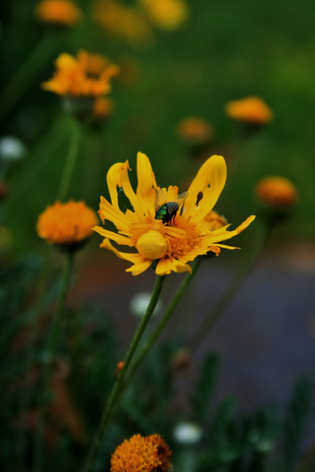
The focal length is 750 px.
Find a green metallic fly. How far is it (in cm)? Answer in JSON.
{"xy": [167, 206], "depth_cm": 16.2}
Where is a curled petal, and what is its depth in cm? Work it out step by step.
Location: (146, 183)
Opposite edges: (142, 152), (147, 213)
Apparent size = sqrt((147 - 142)**2 + (213 - 152)**2) = 61 px
Real size ~ 1.4 cm
Depth = focal length * real size / apparent size = 750 * 1.4 / 61 = 17.2 cm
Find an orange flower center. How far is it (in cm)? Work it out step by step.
Location: (171, 234)
Opposite edges: (129, 229), (201, 240)
Apparent size = sqrt((201 - 129)**2 + (240 - 229)**2) = 73 px
Real size ~ 1.5 cm
Depth = focal length * real size / apparent size = 750 * 1.5 / 73 = 15.4 cm
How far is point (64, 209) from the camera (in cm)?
19.4
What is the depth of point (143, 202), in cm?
17.2
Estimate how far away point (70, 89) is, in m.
0.223
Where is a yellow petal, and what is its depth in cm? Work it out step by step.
Location: (205, 188)
Opposite edges: (192, 221), (221, 155)
Apparent size = sqrt((221 - 192)**2 + (221 - 155)**2) = 72 px
Real size ~ 1.6 cm
Depth = focal length * real size / apparent size = 750 * 1.6 / 72 = 16.7 cm
